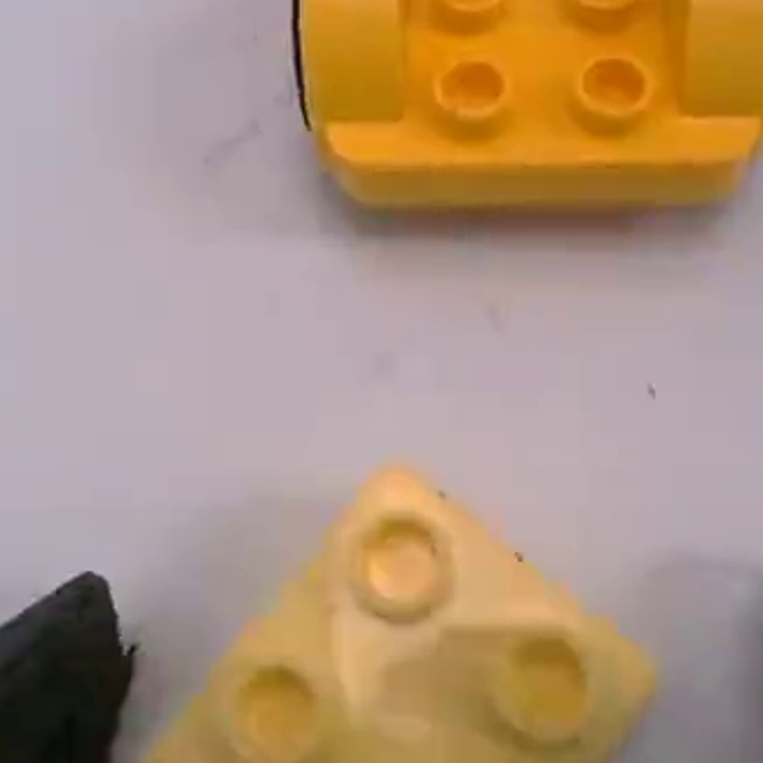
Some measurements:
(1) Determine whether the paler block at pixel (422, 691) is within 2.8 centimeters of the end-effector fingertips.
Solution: Yes.
